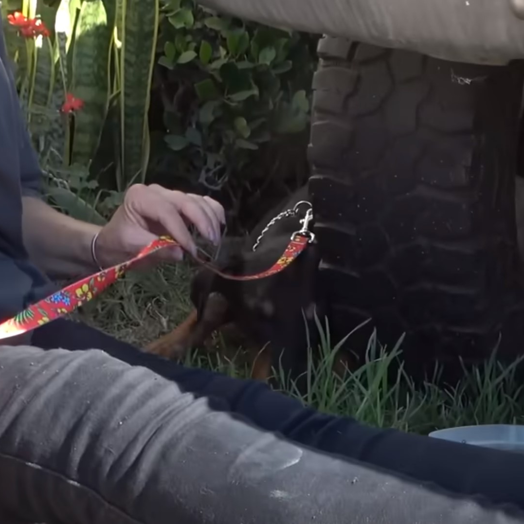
1. please estimate depth for the chain collar at 291,213
(in m) Leave out the unit.
2.05
2. What distance is there between the chain collar at 291,213 and the surface at 161,298, in m? Leave out the unit.
0.41
3. How far away from the viewer does the dog at 257,300 sit, in m? Leave out the unit.
1.98
4. Give the depth of the surface at 284,2 relative to the camera. (in m) Leave out the unit.
1.65
5. What's the distance from my viewpoint to the surface at 161,298, in m? Leave out the unit.
2.39
6. Tell me the distance from the viewpoint to the surface at 297,371. (in m) Leave out the unit.
1.97
